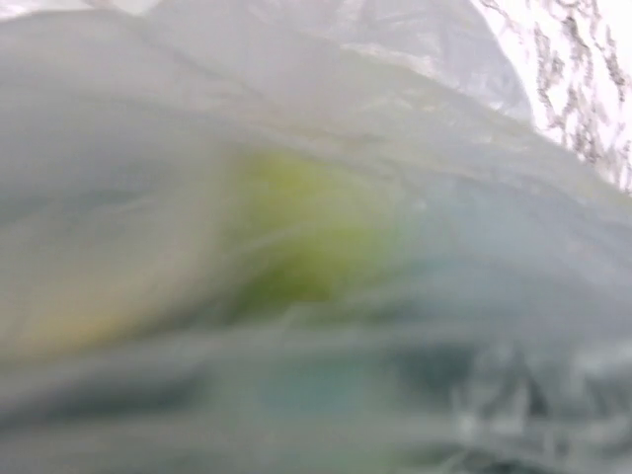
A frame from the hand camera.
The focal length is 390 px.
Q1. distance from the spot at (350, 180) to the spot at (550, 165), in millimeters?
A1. I'd say 255 millimeters.

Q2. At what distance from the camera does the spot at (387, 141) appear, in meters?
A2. Estimated at 0.281 meters.

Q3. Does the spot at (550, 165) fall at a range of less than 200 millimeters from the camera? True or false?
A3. false

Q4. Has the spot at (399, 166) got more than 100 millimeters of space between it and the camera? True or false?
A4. true

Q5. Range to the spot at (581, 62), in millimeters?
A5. I'd say 388 millimeters.

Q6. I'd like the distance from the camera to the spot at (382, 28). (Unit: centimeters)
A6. That's 25.8 centimeters.

